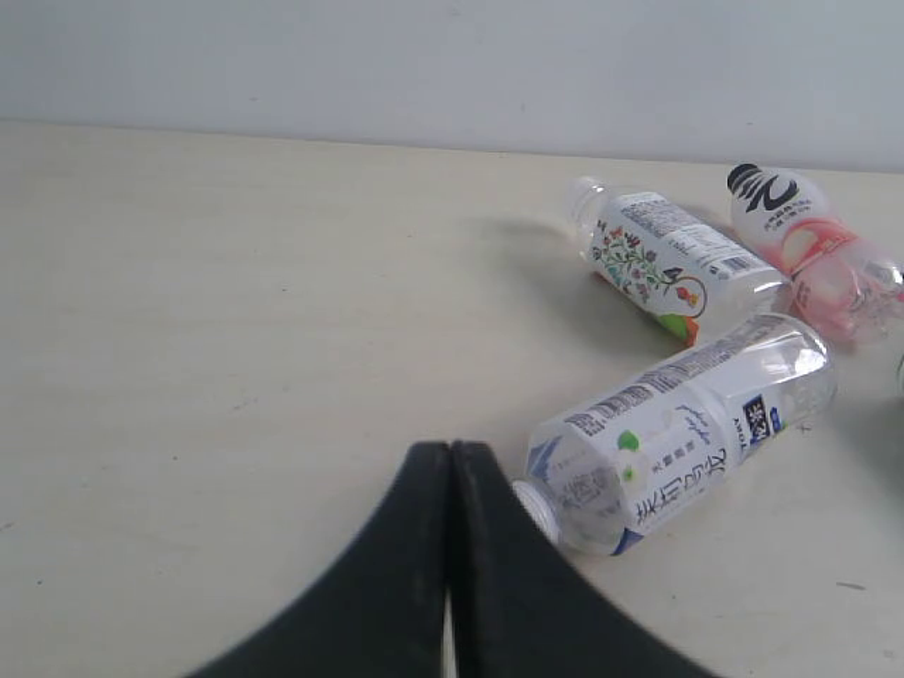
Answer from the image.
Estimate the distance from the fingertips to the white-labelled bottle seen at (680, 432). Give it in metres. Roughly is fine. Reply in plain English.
Right now, the white-labelled bottle seen at (680, 432) is 0.22 m from the gripper tips.
